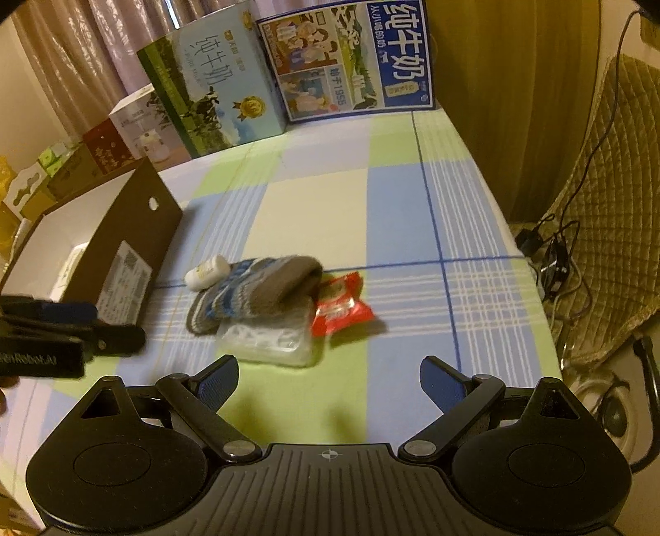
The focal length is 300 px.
Taking 900 mm as the threshold, is the spot at (166, 268) beyond it from the camera? Format: JSON Answer: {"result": false}
camera to the spot at (283, 220) distance pls
Measure in millimeters. Format: JSON Answer: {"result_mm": 370}
I need the actual distance from the spot at (118, 170) to the spot at (305, 108), not the on-screen one. Measure in millimeters. Format: JSON Answer: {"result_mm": 342}
what is the distance from camera to the spot at (384, 127) minus the distance to the spot at (159, 303)
Measure in millimeters. Format: JSON Answer: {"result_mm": 117}
Which is closer to the camera if you compare the spot at (305, 108) and the spot at (424, 299)? Format: JSON Answer: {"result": "spot at (424, 299)"}
Can you measure the spot at (384, 127) to the spot at (424, 299), in millimeters? Format: JSON Answer: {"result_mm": 332}
Quick check: how far is the spot at (283, 220) from the spot at (166, 268), in millimeters? Format: JSON Answer: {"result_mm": 170}
